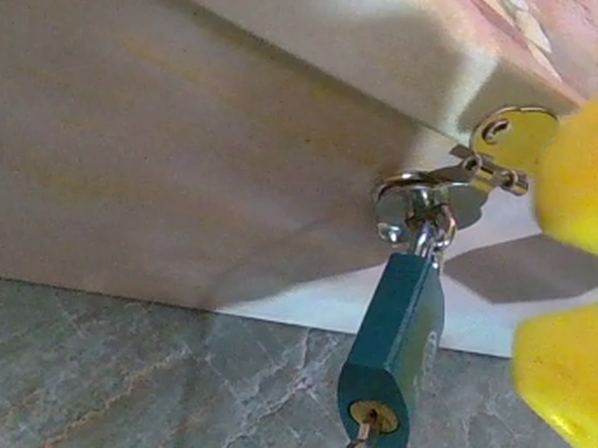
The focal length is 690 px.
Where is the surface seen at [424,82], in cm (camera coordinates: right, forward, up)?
(1.8, 9.7, 2.0)

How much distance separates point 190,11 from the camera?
0.08 m

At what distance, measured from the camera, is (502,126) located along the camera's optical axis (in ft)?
0.35

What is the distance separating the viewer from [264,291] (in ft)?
0.49

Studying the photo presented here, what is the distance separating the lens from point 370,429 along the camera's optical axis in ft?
0.34

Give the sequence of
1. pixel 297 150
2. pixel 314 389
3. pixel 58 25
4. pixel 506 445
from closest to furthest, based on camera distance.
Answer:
1. pixel 58 25
2. pixel 297 150
3. pixel 314 389
4. pixel 506 445

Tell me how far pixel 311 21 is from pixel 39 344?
0.253ft

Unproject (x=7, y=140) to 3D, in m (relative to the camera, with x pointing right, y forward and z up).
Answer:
(-0.039, 0.094, 0.011)

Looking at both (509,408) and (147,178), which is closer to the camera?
(147,178)

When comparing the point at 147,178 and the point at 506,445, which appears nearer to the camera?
the point at 147,178

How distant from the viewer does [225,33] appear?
3.35 inches

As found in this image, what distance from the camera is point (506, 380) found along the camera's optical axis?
21.7 cm

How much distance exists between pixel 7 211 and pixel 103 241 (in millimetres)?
17

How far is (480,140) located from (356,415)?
0.05 m

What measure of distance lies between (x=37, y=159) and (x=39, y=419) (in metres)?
0.05

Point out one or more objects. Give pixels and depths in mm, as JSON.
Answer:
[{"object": "teal padlock", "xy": [391, 349], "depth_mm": 101}, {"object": "pink tin", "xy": [299, 28], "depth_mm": 86}]

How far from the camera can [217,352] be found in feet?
0.49

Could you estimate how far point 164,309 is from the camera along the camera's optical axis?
146 mm
